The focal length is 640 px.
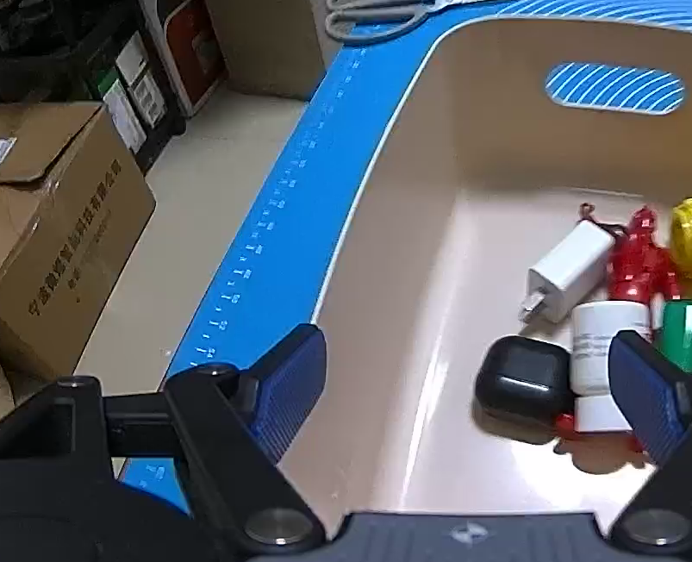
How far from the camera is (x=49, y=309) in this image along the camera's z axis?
0.915 metres

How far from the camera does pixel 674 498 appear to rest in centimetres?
6.2

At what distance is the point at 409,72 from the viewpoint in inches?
20.10

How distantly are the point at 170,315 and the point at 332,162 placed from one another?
0.621 m

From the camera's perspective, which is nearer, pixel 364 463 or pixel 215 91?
pixel 364 463

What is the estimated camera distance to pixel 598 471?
0.294 metres

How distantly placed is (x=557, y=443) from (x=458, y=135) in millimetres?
193

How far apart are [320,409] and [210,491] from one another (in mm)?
172

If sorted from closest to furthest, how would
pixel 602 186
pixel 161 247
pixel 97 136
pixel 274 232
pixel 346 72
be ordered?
1. pixel 602 186
2. pixel 274 232
3. pixel 346 72
4. pixel 97 136
5. pixel 161 247

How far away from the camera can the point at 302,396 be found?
131mm

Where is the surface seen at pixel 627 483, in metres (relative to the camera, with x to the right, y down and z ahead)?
(0.134, 0.105, 0.287)

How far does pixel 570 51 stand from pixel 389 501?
0.267m

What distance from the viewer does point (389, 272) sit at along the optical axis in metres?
0.310

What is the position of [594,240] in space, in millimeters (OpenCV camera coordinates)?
(135, -20, 332)

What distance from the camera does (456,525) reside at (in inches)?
2.47

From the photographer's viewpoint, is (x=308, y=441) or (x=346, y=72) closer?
(x=308, y=441)

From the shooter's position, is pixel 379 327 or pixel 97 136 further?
pixel 97 136

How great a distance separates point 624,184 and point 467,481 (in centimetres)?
21.7

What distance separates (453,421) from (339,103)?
28.4 centimetres

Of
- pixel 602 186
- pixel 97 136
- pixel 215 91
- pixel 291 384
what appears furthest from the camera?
pixel 215 91

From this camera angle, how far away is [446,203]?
0.391 m

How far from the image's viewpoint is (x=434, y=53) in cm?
32.5

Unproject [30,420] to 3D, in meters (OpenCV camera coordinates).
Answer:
(-0.049, 0.022, 0.089)
